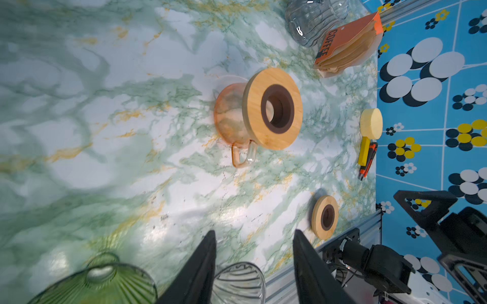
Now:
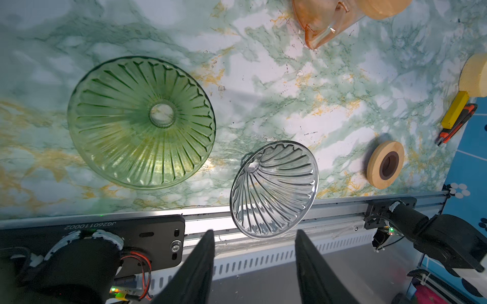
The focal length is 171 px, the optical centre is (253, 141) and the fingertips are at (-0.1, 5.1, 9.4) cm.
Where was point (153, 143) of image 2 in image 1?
[92, 301]
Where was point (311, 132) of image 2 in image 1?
[257, 216]
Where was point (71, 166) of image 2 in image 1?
out of view
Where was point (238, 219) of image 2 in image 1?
out of view
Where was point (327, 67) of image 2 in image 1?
[259, 160]
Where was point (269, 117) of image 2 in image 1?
[215, 221]
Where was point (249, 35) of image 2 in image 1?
[185, 163]
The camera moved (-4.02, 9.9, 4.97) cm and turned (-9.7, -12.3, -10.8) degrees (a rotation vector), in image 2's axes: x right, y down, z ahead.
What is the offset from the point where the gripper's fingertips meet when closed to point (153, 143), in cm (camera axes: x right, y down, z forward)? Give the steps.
In image 1: (92, 301)
Lens distortion: small, but non-square pixels can throw off triangulation
Depth ≈ 19.4 cm
Right of the camera ≈ -11.5 cm
Down from the camera ≈ 0.2 cm
From the fingertips = (right, down, depth) - fingertips = (-11.5, 0.2, 19.4) - (-0.1, 5.1, 9.4) = (-11.4, -4.9, 10.0) cm
Between the fingers? no
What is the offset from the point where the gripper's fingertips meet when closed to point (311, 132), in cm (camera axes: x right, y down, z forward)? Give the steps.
In image 1: (257, 216)
Lens distortion: small, but non-square pixels can throw off triangulation
Depth ≈ 29.2 cm
Right of the camera ≈ 9.8 cm
Down from the camera ≈ -1.4 cm
From the fingertips = (right, down, depth) - fingertips = (9.8, -1.4, 29.2) - (-0.1, 5.1, 9.4) = (9.9, -6.5, 19.8) cm
Between the fingers? no
